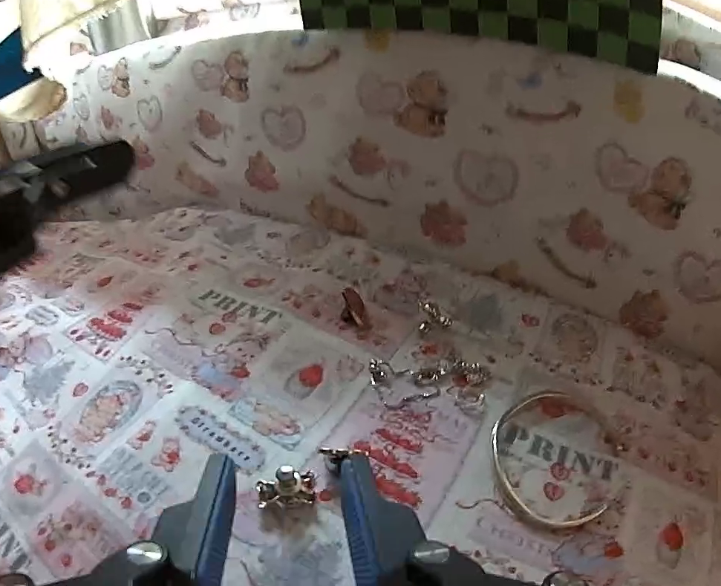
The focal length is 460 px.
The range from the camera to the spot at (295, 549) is 5.2 in.
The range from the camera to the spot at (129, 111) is 13.1 in.
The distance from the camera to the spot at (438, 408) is 7.3 in.
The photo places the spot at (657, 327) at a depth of 8.6 in.
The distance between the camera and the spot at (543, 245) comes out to 9.4 in.
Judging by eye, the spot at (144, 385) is 7.5 in from the camera.
